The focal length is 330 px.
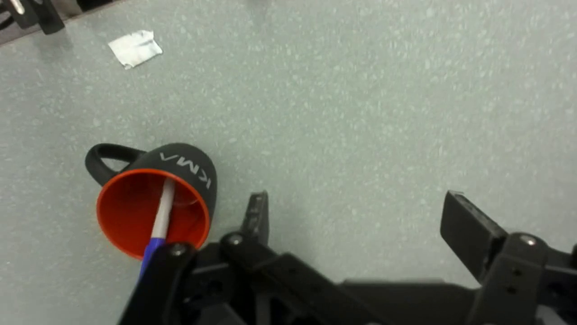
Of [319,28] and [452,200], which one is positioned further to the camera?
[319,28]

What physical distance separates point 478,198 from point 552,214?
9.3 cm

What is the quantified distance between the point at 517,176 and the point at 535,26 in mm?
151

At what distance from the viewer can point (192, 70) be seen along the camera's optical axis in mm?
304

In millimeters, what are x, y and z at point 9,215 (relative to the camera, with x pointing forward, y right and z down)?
(362, -307, 56)

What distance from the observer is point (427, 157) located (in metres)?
0.343

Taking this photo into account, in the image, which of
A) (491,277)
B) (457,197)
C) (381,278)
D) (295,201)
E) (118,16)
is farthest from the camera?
(381,278)

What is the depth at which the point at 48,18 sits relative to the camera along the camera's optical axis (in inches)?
10.13

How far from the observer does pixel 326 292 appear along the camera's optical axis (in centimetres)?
8.3

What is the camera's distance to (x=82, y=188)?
0.351 m

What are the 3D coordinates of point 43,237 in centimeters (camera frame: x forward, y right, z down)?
(37.3, -27.9, 8.2)

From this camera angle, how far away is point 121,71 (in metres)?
0.304

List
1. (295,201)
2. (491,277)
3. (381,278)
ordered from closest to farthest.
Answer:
1. (491,277)
2. (295,201)
3. (381,278)

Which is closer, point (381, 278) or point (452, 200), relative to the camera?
point (452, 200)

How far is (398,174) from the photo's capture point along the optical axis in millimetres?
350

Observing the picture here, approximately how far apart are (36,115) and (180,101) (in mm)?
140

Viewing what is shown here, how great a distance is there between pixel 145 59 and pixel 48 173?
0.164 m

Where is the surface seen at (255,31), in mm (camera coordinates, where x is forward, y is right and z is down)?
(292, -31, -117)

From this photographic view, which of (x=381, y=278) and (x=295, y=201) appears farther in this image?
(x=381, y=278)

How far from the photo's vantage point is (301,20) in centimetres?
29.0

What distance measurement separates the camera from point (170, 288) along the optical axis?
9.0cm

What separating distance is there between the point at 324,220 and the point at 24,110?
31.8cm

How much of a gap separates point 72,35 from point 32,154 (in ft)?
0.431
